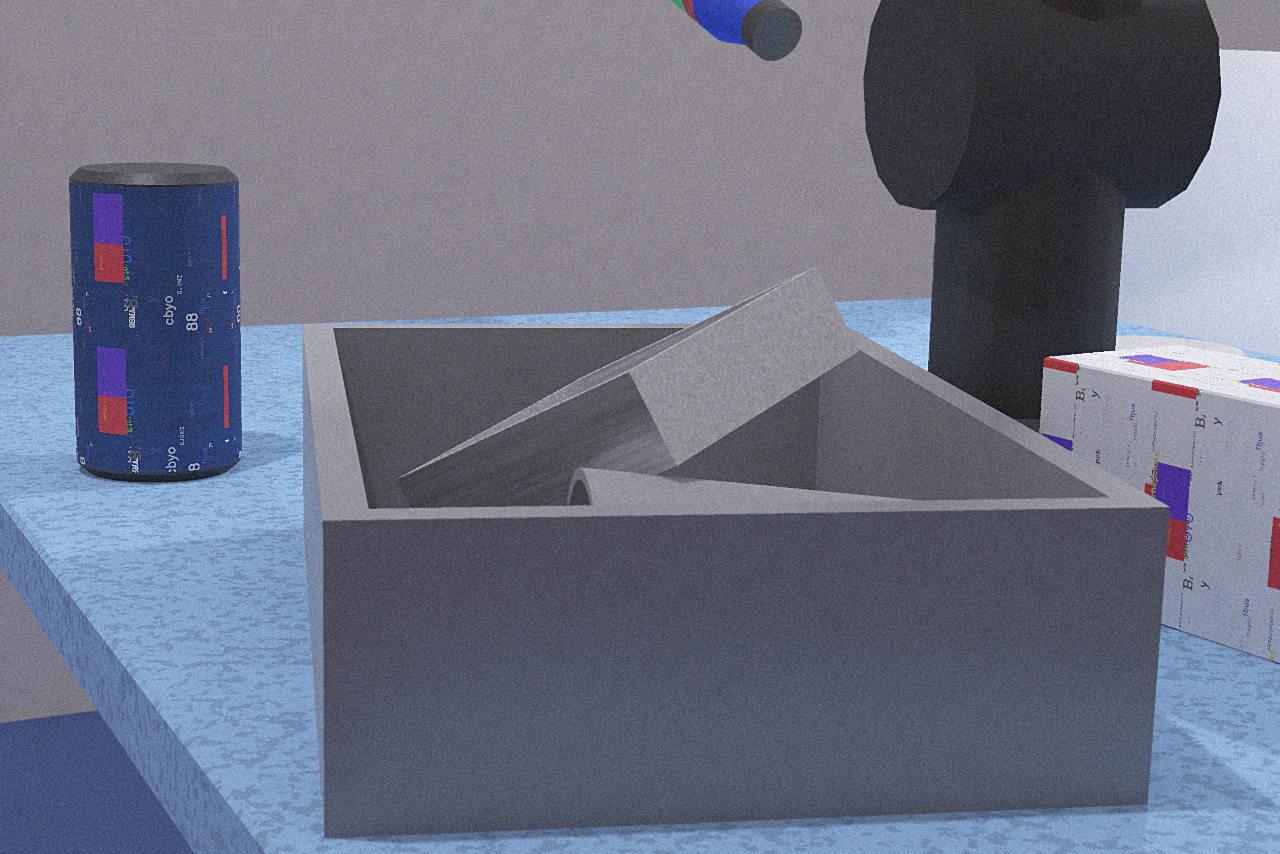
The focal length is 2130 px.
Estimate, in the real 3D scene, the distance from the can at pixel (x=156, y=320) to the tray at pixel (x=647, y=403).
(a) 13 in
(b) 21 in
Answer: (a)
So how far is the spot at pixel (x=862, y=260) from the spot at pixel (x=675, y=471)?
(a) 57 in
(b) 116 in
Answer: (b)
What's the depth to the spot at pixel (x=105, y=338)?
(a) 60 in
(b) 33 in
Answer: (b)
nearer the camera? the tray at pixel (x=647, y=403) or the can at pixel (x=156, y=320)
(a) the tray
(b) the can
Answer: (a)
I need to know: is the spot at pixel (x=958, y=428) over 40 in from the camera?
(a) No
(b) Yes
Answer: (a)
camera to the spot at pixel (x=1272, y=619) distance pls
(a) 9 in
(b) 25 in
(c) 15 in
Answer: (b)
